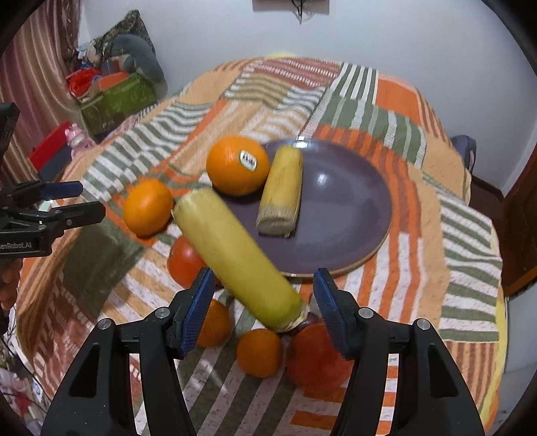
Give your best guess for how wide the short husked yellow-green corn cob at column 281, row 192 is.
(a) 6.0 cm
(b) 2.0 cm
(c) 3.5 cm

(c)

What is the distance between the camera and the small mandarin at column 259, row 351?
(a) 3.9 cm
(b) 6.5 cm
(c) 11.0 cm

(c)

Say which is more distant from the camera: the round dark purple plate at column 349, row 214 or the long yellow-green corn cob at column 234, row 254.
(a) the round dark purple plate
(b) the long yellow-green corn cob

(a)

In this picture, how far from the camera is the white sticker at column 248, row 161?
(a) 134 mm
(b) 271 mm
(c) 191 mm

(c)

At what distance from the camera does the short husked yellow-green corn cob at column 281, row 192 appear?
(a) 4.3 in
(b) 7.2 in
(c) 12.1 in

(b)

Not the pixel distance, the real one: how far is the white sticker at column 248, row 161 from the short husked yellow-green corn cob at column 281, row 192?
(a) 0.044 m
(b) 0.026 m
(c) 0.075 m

(a)

